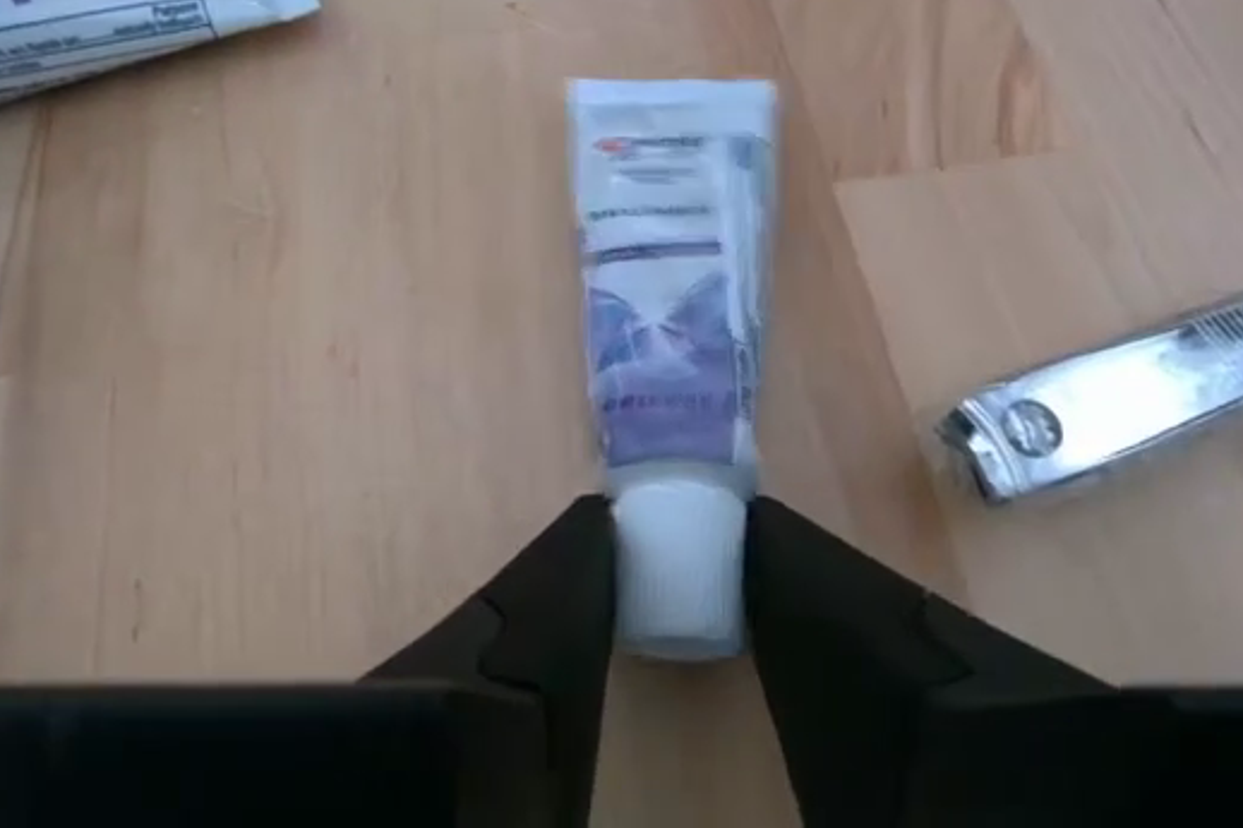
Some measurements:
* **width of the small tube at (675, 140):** 23 mm.
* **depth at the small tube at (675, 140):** 118 mm.
